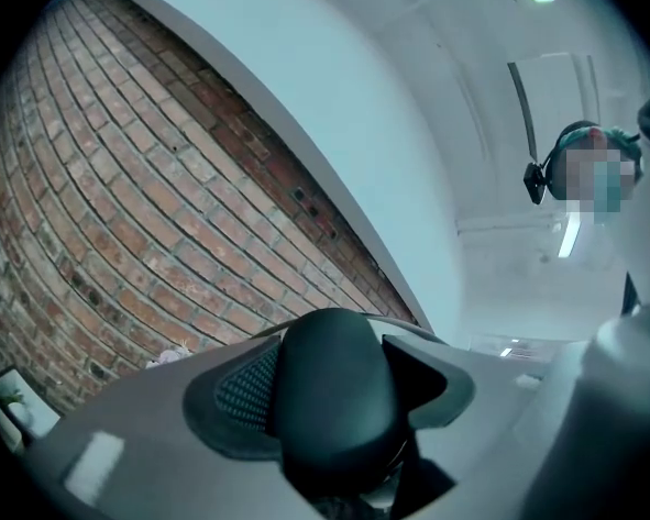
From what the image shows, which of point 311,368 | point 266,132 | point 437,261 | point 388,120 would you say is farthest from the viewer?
point 437,261

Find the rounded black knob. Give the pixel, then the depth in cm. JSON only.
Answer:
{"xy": [331, 398], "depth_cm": 5.8}

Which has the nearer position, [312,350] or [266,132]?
[312,350]

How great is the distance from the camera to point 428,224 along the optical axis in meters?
0.92

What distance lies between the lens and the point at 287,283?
19.70 inches

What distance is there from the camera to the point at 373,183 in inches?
21.77

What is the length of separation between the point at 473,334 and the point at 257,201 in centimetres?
332.3

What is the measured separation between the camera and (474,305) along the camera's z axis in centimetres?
222.8

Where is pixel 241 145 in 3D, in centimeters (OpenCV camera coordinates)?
(-24.6, -33.4, 40.0)

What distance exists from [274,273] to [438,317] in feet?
4.20

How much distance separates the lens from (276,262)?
479 mm

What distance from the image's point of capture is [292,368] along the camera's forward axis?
0.07 metres

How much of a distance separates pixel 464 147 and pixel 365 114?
1.58 metres

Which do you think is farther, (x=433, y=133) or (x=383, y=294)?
(x=433, y=133)

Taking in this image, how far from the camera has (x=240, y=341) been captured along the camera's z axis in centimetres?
40.5

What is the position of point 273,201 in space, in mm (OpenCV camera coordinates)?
(-155, -174, 471)

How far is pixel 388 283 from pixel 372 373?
856 millimetres

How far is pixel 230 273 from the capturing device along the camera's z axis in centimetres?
39.9
